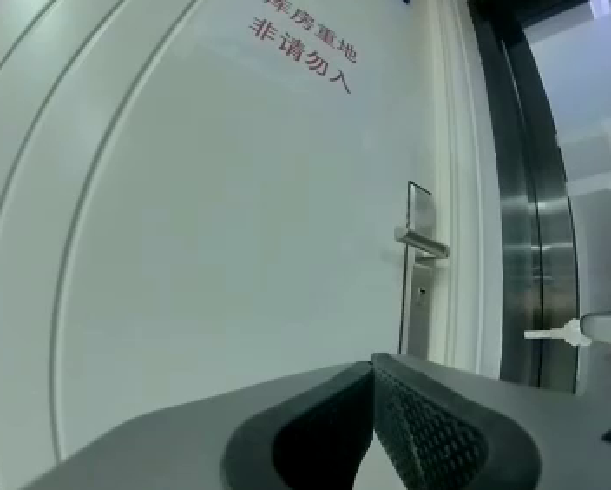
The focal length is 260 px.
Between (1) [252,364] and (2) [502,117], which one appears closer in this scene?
(1) [252,364]

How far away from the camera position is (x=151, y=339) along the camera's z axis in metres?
0.240

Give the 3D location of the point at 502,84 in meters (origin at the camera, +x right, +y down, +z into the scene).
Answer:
(0.689, -0.597, 0.676)

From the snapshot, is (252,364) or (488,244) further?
(488,244)

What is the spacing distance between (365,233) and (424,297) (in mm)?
163

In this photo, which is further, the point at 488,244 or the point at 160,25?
the point at 488,244

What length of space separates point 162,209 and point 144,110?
0.360 feet

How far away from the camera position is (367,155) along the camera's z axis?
40.3 cm

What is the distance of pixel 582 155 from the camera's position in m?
0.487

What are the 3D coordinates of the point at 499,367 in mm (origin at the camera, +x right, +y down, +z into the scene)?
(470, 324, 512)

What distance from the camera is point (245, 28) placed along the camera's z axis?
313 millimetres

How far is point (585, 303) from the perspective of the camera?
0.441 meters

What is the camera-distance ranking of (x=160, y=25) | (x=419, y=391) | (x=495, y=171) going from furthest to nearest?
(x=495, y=171) → (x=160, y=25) → (x=419, y=391)

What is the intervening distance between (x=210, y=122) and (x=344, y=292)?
271 mm

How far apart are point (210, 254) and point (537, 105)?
1.095 metres

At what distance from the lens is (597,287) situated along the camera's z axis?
420 mm

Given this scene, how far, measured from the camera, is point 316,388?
86mm

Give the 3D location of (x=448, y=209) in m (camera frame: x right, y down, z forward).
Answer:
(0.280, -0.070, 0.461)

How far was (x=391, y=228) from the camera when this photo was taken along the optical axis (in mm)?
412

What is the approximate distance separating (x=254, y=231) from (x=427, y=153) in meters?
0.409

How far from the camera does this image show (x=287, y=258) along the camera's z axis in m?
0.319

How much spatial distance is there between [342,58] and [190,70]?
0.266 meters

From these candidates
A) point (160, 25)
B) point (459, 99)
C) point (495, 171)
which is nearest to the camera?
point (160, 25)
